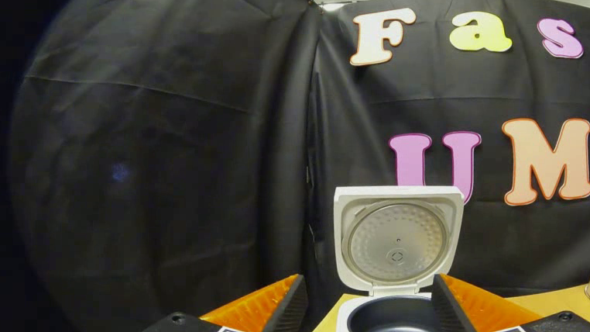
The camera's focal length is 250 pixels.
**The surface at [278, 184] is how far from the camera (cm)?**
approx. 77.1 cm

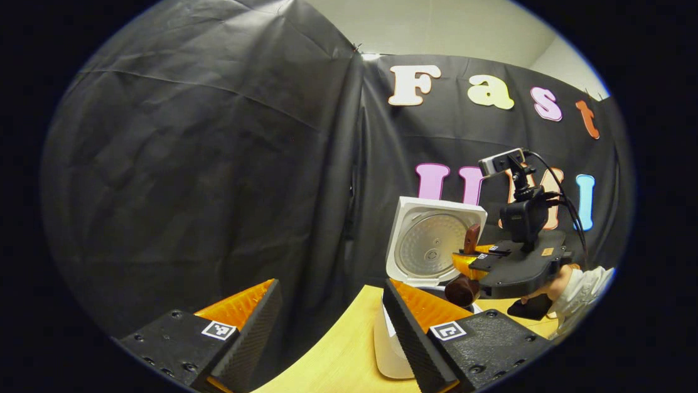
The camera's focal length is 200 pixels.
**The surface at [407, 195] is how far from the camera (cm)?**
approx. 87.8 cm

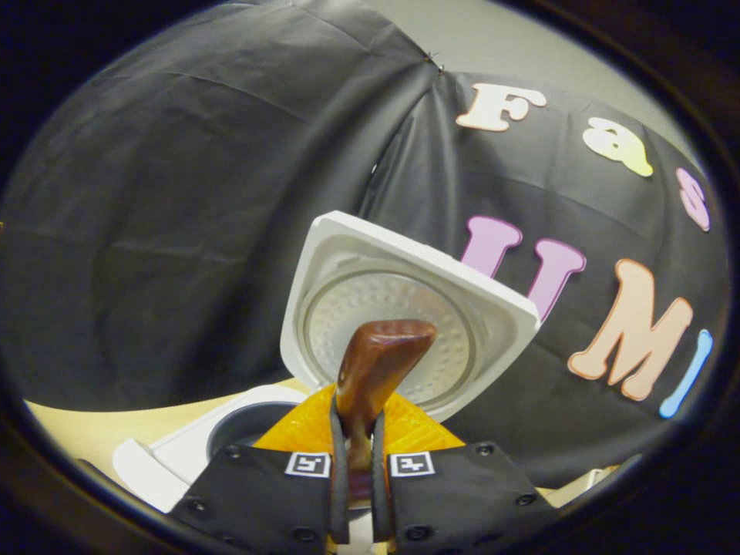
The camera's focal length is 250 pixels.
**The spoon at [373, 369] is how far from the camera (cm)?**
approx. 8.6 cm

